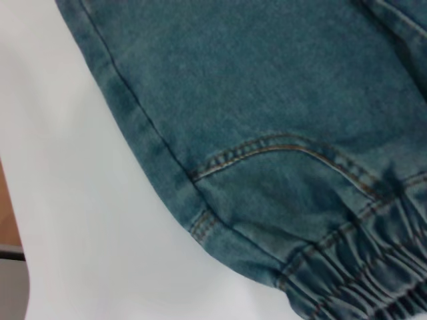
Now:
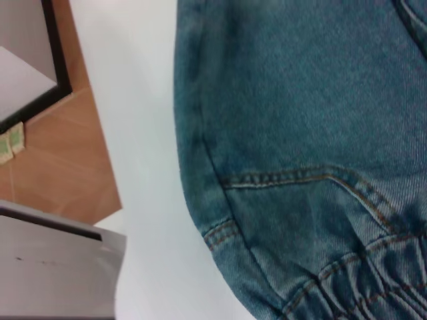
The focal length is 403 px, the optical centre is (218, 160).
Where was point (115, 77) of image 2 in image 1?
[18, 105]
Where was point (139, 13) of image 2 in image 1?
[41, 33]
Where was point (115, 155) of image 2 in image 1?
[19, 192]
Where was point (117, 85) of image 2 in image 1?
[20, 114]
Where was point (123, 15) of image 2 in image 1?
[24, 36]
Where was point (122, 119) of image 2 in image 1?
[26, 152]
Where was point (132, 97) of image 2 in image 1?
[36, 128]
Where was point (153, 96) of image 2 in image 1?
[58, 127]
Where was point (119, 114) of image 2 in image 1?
[23, 147]
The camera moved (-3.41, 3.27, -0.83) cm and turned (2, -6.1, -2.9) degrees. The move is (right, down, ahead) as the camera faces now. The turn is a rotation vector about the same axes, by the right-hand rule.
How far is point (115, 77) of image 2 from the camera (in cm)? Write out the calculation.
Match in image 1: (18, 105)
Lens distortion: small
With the camera's turn undone = (18, 105) rotated by (-2, 6.1, 2.9) degrees = (72, 113)
Shift in x = 72 - 115 = -43 px
Pixels from centre = 72 - 218 = -146 px
Depth = (focal length * move right - pixels from centre * move ahead) / shift = (403 * (-3.41) - (-146) * (-0.83)) / (-43) = (-1374.23 - 121.18) / (-43) = -1495.41 / (-43) = 34.8 cm
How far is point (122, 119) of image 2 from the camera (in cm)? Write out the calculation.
Match in image 1: (26, 152)
Lens distortion: small
With the camera's turn undone = (26, 152) rotated by (-2, 6.1, 2.9) degrees = (77, 158)
Shift in x = 77 - 122 = -45 px
Pixels from centre = 77 - 218 = -141 px
Depth = (focal length * move right - pixels from centre * move ahead) / shift = (403 * (-3.41) - (-141) * (-0.83)) / (-45) = (-1374.23 - 117.03) / (-45) = -1491.26 / (-45) = 33.1 cm
